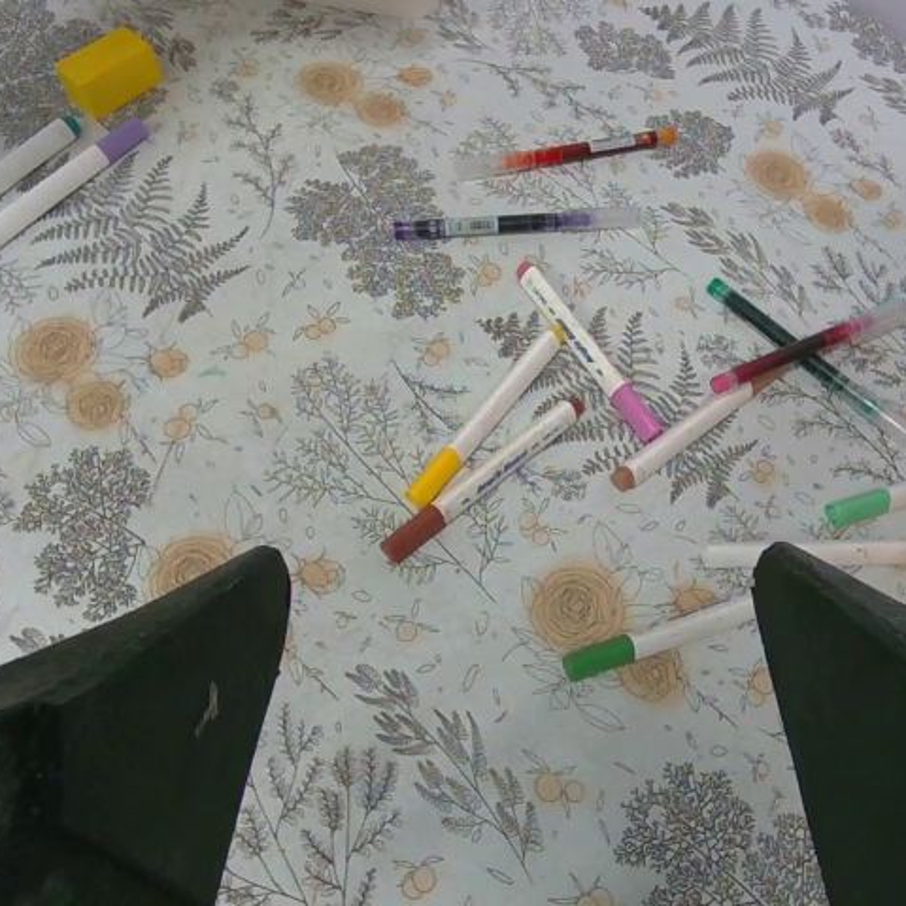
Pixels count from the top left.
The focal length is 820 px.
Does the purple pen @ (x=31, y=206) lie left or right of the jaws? left
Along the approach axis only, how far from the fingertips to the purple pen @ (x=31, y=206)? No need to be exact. 30 centimeters
